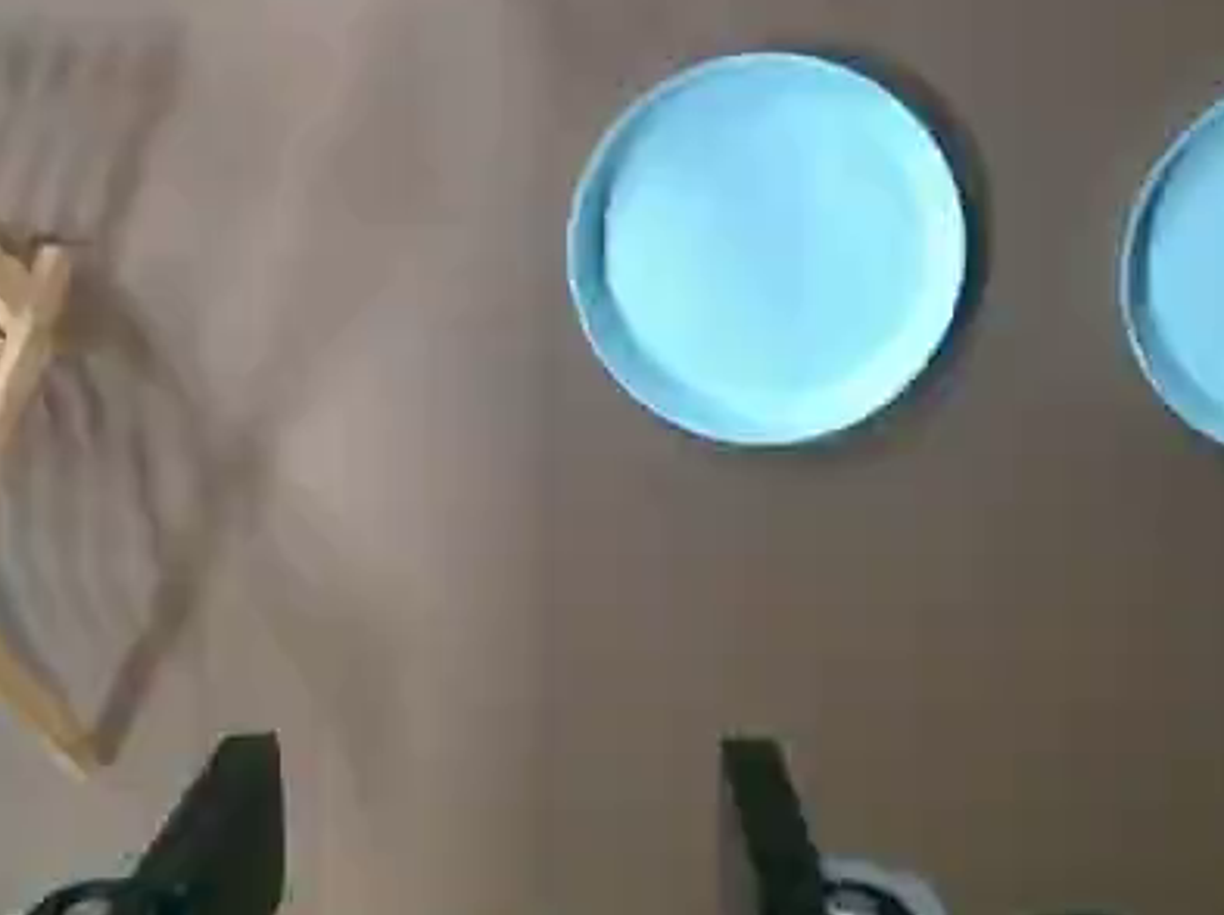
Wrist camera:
> Any idea how wide the blue plates @ 770,244 is?
Options: 19 centimetres | 33 centimetres
19 centimetres
> What's the z-distance of the blue plates @ 770,244 from the camera?
Options: 119 centimetres | 84 centimetres | 59 centimetres
59 centimetres
